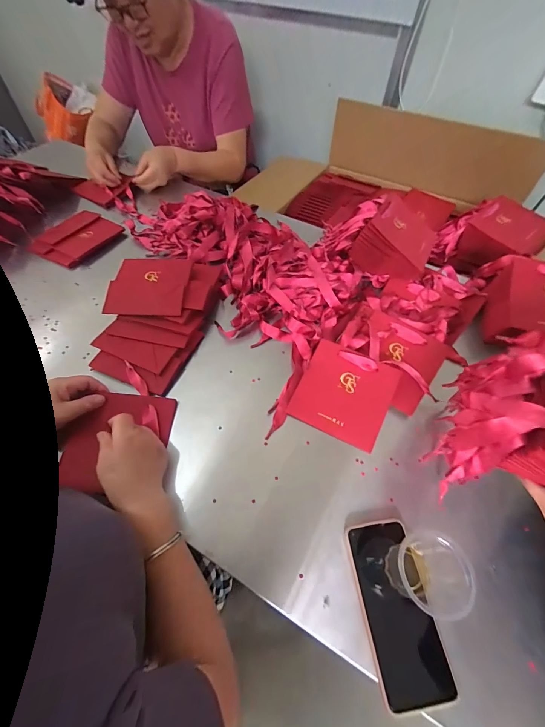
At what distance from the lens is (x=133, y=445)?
1.260 feet

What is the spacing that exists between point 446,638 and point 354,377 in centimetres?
33.7

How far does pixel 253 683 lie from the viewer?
86.1 centimetres

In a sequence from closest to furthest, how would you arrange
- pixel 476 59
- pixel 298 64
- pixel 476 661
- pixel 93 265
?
pixel 476 661
pixel 93 265
pixel 476 59
pixel 298 64

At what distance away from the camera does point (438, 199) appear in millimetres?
942

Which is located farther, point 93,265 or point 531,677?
point 93,265

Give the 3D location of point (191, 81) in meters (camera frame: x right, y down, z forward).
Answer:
(-0.227, -0.792, 0.844)

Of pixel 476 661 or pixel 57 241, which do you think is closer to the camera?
pixel 476 661

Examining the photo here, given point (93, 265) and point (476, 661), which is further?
point (93, 265)

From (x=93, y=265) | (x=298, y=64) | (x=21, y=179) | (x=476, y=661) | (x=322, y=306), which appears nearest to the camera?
(x=476, y=661)

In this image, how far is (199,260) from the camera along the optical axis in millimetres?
640

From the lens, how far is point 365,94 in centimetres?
106.5

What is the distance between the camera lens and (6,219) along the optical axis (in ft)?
2.184

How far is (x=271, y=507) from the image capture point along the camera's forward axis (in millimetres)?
519

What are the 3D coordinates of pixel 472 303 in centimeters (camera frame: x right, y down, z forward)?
(38.8, -11.6, 58.4)

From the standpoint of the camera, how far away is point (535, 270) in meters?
0.536

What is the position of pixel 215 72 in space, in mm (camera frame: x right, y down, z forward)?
(-157, -793, 818)

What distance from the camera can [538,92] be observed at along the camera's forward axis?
0.757 m

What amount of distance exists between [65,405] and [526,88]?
1416 mm

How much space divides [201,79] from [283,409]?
38.05 inches

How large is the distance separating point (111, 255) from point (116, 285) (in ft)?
0.568

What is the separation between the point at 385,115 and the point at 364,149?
0.104m

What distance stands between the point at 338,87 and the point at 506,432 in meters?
1.311
